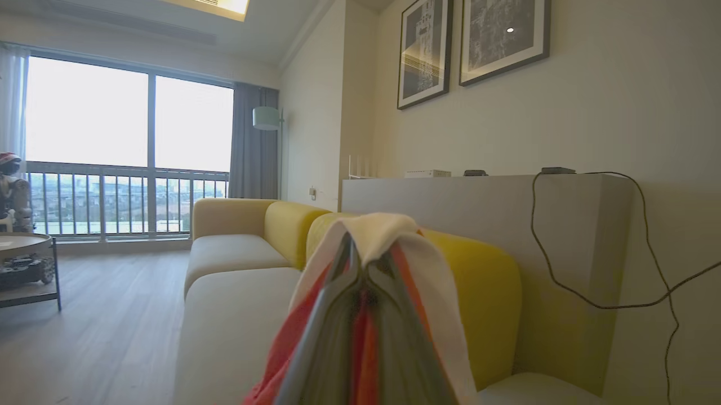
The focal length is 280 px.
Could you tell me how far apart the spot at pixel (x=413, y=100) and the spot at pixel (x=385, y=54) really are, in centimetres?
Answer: That's roughly 59.5 centimetres.
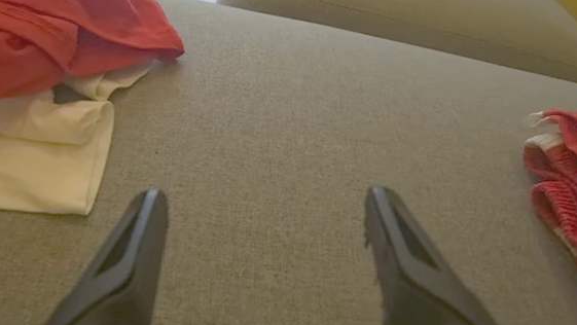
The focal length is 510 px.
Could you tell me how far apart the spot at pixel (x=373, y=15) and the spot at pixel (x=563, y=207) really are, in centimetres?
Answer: That's roughly 45.6 centimetres.
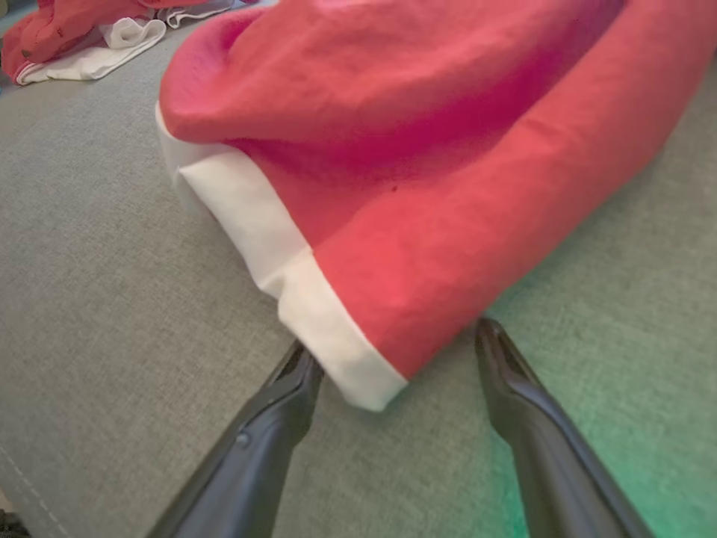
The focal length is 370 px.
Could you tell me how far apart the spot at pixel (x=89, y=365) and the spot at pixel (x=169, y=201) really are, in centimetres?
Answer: That's roughly 7.2 centimetres.
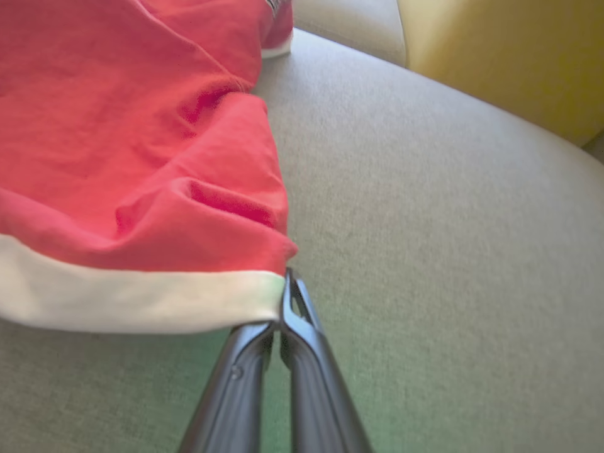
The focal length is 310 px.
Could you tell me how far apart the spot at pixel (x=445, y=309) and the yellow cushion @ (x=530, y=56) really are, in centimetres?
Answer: That's roughly 46.8 centimetres.
